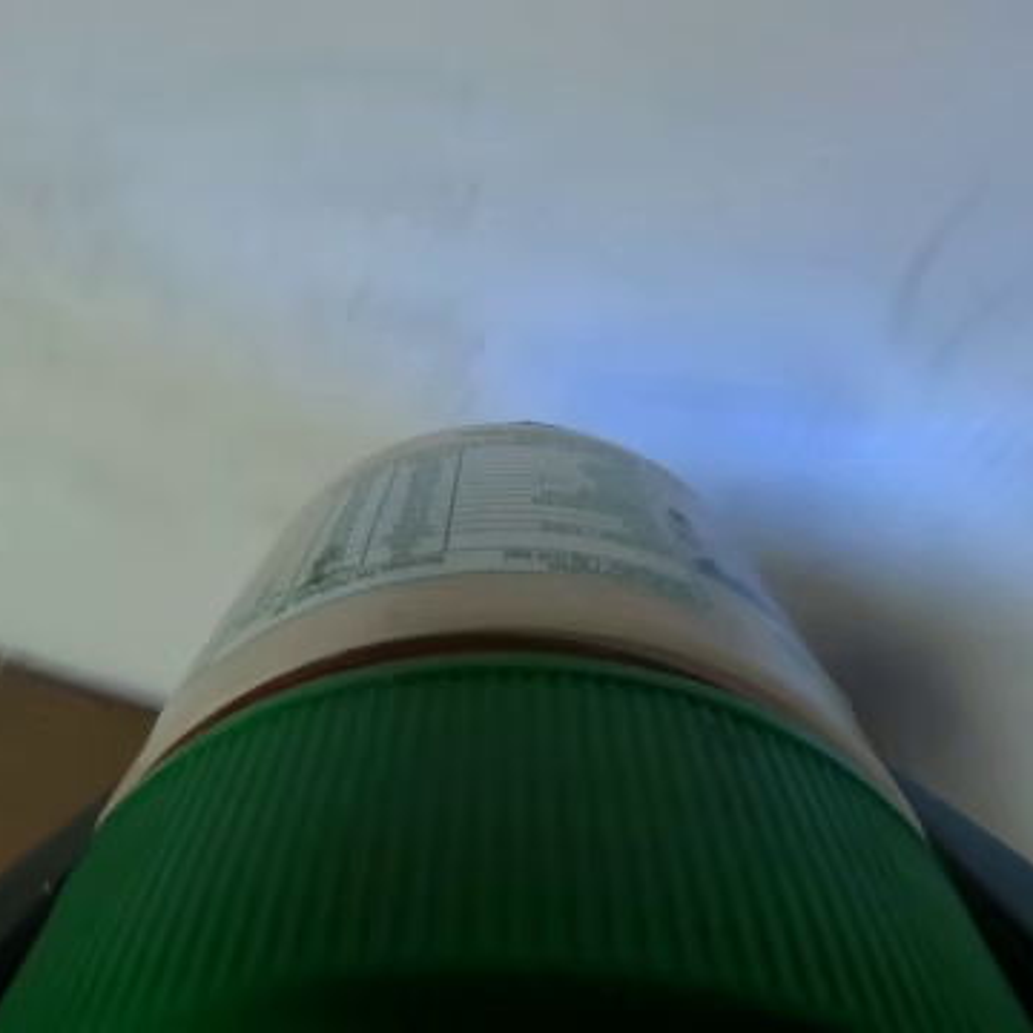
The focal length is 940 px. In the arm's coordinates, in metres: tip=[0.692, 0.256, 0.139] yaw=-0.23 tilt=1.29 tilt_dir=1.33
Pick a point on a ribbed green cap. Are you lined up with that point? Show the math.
Ribbed green cap: at (500, 833)
Spot straight below the gripper: (474, 854)
Offset right in the picture ≈ 0.001 m
Offset up in the picture ≈ -0.020 m (measured parallel to the ground, though from here the point appears above the landing spot)
Picture right, in the arm's axes = (cos(yaw), sin(yaw)) = (cos(-0.23), sin(-0.23)) = (0.974, -0.228)
Picture up, in the arm's axes = (-sin(yaw), cos(yaw)) = (0.228, 0.974)
Move = offset right × picture right + offset up × picture up = 0.001 × (0.974, -0.228) + (-0.020) × (0.228, 0.974) = (-0.004, -0.020) m
Goal = tip + move = (0.692, 0.256) + (-0.004, -0.020) = (0.688, 0.236) m
Distance to move = √((-0.004)² + (-0.020)²) = 0.02040 m
Lined up (within 0.02 m)? 0.02040 ≥ 0.02, so no
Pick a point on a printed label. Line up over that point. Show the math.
Printed label: at (486, 532)
Spot straight below the gripper: (474, 854)
Offset right in the picture ≈ 0.001 m
Offset up in the picture ≈ 0.015 m
Picture right, in the arm's axes = (cos(yaw), sin(yaw)) = (cos(-0.23), sin(-0.23)) = (0.974, -0.228)
Picture up, in the arm's axes = (-sin(yaw), cos(yaw)) = (0.228, 0.974)
Move = offset right × picture right + offset up × picture up = 0.001 × (0.974, -0.228) + 0.015 × (0.228, 0.974) = (0.004, 0.014) m
Goal = tip + move = (0.692, 0.256) + (0.004, 0.014) = (0.696, 0.270) m
Distance to move = √(0.004² + 0.014²) = 0.015 m
Lined up to begin with (within 0.02 m)? 0.015 < 0.02, so yes
